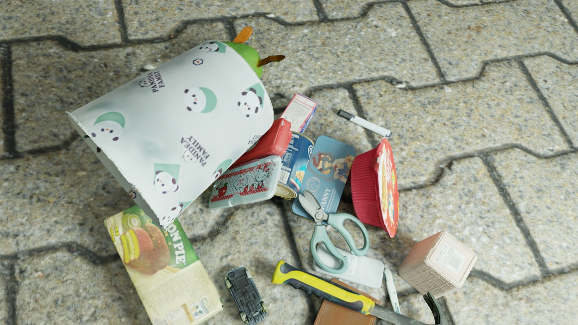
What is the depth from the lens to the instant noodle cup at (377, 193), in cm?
81.0
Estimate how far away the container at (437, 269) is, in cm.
77.7
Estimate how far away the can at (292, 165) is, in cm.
78.5
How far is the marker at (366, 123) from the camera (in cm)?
95.0
